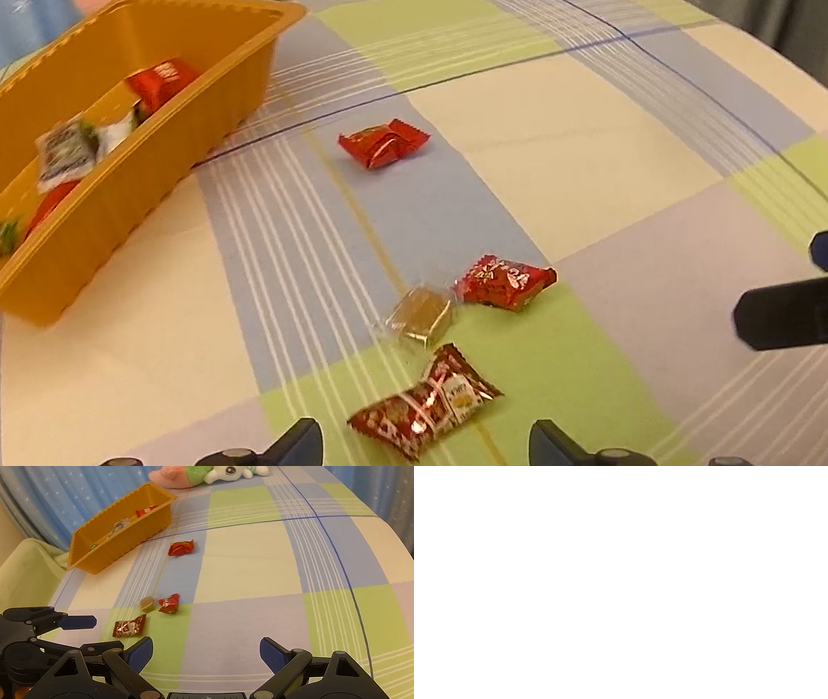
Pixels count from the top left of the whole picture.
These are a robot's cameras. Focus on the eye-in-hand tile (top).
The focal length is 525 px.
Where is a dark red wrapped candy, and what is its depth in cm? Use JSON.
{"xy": [424, 412], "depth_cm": 19.3}
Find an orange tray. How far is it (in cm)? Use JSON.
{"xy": [110, 193], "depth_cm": 23.0}
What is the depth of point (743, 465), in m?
0.084
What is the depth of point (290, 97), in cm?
34.3
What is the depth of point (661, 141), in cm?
31.0
